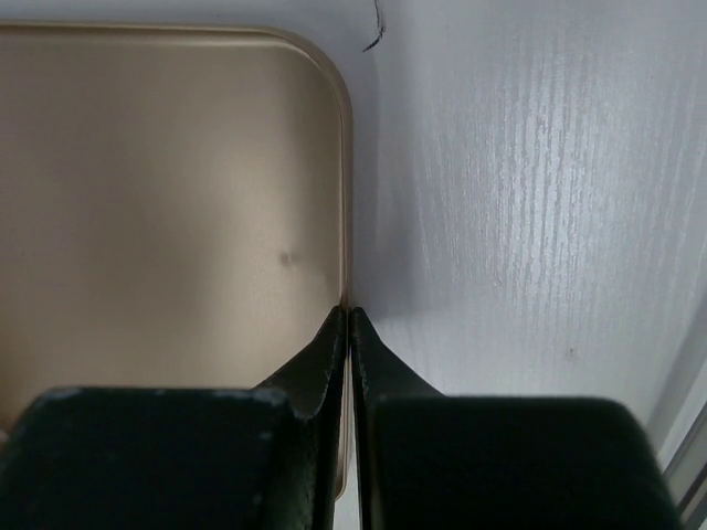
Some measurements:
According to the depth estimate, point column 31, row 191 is 0.143 m from the camera.
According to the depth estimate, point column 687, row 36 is 0.103 m from the camera.
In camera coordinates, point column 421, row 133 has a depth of 0.121 m.
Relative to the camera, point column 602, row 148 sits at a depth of 0.116 m.
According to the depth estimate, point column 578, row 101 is 0.112 m from the camera.
